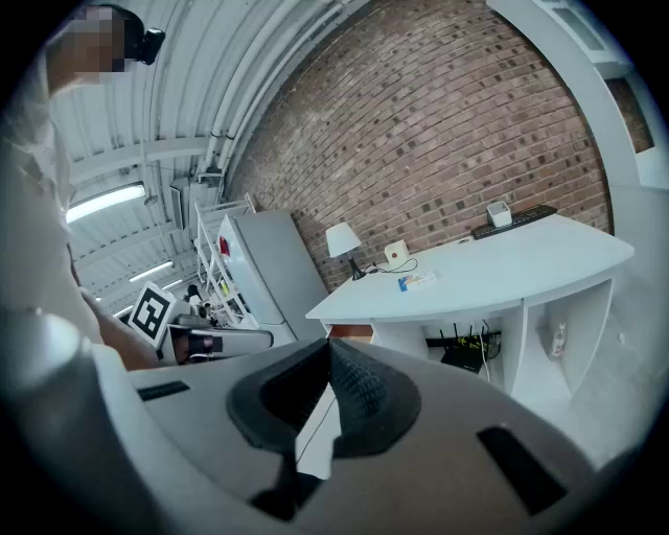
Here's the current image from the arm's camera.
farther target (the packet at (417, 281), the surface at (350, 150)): The surface at (350, 150).
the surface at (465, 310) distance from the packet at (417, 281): 21.6 cm.
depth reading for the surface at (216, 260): 129.5 cm.
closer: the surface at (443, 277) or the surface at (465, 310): The surface at (465, 310).
